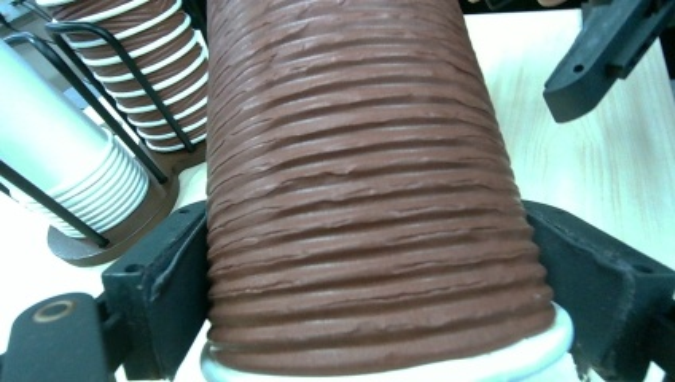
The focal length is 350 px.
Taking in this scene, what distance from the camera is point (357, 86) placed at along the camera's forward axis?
0.06 m

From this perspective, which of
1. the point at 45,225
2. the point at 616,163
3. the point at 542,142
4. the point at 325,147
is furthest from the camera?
the point at 45,225

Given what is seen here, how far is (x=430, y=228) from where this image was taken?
2.21 inches

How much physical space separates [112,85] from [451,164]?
291 mm

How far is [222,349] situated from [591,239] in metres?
0.07

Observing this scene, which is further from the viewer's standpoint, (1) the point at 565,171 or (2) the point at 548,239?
(1) the point at 565,171

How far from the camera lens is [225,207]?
0.07m

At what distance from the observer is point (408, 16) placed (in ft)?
0.23

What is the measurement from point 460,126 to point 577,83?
74 mm

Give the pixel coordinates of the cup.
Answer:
(366, 198)

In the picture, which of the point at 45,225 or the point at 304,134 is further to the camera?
the point at 45,225

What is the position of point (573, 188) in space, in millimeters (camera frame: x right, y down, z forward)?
(144, -2, 209)

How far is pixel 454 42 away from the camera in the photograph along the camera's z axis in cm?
7.6

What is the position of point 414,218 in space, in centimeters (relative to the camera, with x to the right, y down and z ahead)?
(1.3, 0.4, 5.6)

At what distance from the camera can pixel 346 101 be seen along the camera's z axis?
61 millimetres

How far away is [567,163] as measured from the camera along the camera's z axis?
22.3 centimetres

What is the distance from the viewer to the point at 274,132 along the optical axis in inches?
2.51

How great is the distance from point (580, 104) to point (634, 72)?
0.22 m
